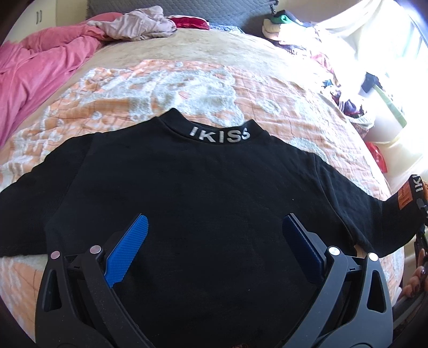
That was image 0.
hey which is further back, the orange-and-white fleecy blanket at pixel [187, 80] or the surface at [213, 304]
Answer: orange-and-white fleecy blanket at pixel [187, 80]
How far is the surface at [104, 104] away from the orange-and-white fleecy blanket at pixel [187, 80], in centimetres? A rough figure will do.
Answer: 20
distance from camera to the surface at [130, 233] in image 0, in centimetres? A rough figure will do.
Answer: 9
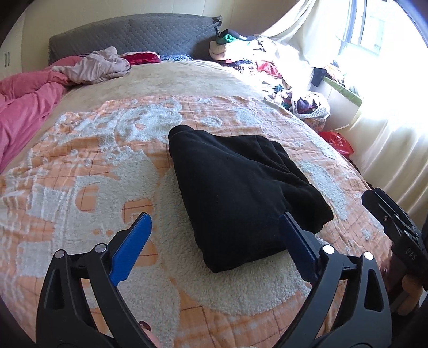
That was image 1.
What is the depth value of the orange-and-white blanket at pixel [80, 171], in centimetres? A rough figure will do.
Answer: 24
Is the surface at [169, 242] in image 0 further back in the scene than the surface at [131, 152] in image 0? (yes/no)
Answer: No.
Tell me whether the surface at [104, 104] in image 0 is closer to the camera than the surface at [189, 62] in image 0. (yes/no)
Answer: Yes.
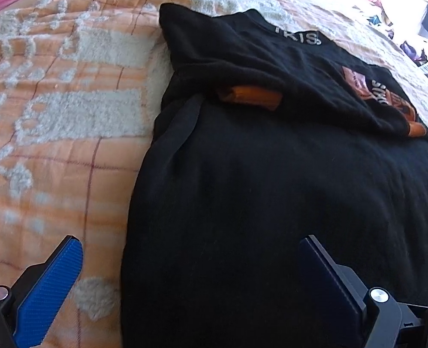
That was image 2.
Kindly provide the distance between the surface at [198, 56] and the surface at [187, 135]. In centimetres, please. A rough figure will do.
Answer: 10
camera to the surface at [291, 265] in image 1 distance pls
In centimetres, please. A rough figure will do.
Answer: 18
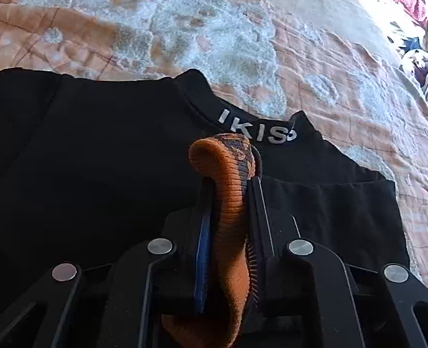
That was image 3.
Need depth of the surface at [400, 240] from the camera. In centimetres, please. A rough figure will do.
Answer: 29
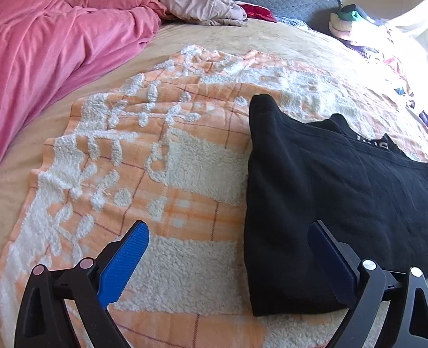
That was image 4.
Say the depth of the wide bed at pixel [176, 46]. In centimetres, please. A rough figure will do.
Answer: 50
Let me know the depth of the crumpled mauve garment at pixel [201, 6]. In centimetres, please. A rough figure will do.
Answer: 69
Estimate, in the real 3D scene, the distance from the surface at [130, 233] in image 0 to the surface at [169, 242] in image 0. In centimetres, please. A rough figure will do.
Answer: 7
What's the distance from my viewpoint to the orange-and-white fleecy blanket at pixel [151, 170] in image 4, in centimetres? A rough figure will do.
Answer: 20
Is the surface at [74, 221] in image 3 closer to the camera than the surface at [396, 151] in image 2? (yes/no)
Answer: Yes.
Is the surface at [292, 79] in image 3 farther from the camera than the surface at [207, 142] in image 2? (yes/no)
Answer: Yes.
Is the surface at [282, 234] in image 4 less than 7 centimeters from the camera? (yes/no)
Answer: No.
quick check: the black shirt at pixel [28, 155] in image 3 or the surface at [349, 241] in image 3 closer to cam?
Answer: black shirt at pixel [28, 155] in image 3
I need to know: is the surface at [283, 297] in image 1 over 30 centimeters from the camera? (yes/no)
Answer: No.
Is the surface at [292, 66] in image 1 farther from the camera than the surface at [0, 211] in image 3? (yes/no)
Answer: Yes.
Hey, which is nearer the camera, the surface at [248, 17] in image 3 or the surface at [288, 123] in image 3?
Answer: surface at [288, 123] in image 3
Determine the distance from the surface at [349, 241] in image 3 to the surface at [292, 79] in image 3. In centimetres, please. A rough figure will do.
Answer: 23
